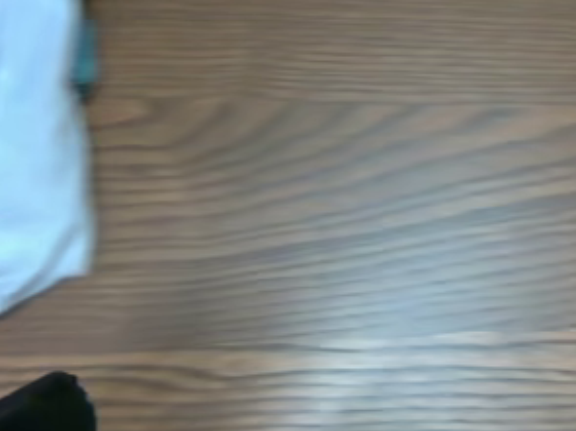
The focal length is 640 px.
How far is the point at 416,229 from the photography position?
310mm

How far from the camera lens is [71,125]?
28.2cm

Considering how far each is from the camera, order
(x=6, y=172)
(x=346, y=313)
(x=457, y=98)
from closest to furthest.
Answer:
(x=6, y=172), (x=346, y=313), (x=457, y=98)

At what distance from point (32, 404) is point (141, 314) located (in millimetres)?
214

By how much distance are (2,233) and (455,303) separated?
0.656 ft

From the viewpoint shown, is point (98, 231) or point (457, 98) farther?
point (457, 98)

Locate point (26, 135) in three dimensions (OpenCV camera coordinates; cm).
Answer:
(-10.5, -3.3, 27.6)

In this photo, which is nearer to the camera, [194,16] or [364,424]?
[364,424]

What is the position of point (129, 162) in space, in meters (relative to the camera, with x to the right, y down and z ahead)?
(-0.074, -0.026, 0.318)

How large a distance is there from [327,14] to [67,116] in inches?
5.73

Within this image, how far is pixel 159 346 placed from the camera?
0.971 ft

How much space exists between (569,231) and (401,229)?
0.09 metres

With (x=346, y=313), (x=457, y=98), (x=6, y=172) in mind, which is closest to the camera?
(x=6, y=172)

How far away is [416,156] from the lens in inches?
12.62

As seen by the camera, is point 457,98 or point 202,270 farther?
point 457,98

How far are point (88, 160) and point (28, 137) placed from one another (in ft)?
0.15

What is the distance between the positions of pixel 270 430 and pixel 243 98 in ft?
0.53

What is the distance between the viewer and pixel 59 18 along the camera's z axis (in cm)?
28.2

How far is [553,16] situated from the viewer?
345 mm

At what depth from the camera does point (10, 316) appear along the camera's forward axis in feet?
0.98

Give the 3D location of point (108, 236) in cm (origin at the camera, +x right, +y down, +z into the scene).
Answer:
(-8.1, 0.9, 30.9)

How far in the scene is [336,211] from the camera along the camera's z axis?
31.3 cm

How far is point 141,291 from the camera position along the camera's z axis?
302mm
